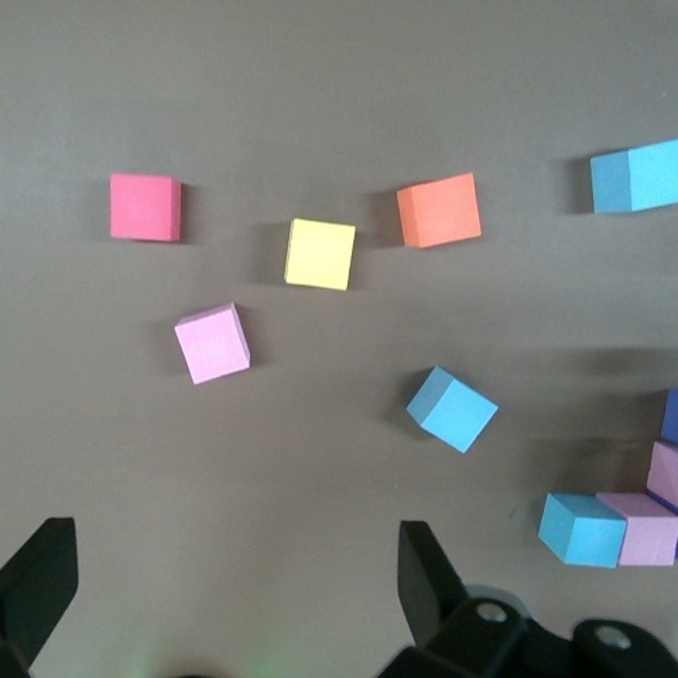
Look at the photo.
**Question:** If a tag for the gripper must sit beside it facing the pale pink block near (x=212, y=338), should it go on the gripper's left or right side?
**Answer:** Left

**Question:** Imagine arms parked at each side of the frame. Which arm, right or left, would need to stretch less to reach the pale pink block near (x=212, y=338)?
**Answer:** Left

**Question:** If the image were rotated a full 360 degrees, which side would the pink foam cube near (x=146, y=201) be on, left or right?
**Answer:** Left

